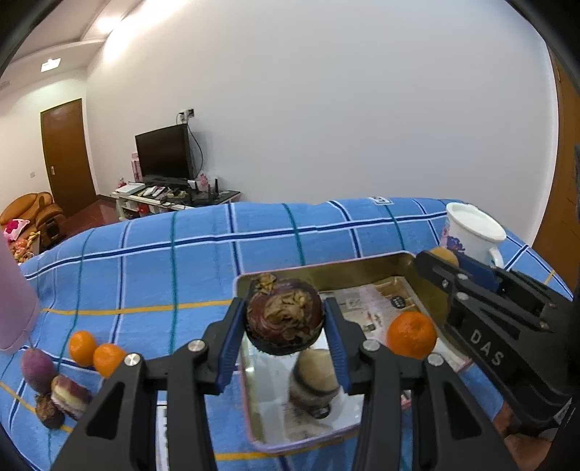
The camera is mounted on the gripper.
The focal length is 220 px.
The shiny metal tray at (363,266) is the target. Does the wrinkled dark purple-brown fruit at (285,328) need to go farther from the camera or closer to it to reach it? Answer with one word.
Farther
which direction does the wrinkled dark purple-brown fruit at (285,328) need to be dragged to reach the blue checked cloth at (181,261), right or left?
Left
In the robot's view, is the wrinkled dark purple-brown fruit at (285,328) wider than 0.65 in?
Yes
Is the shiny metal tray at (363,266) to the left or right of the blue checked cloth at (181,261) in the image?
Right
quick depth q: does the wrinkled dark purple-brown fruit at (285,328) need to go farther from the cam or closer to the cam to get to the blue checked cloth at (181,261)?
Farther
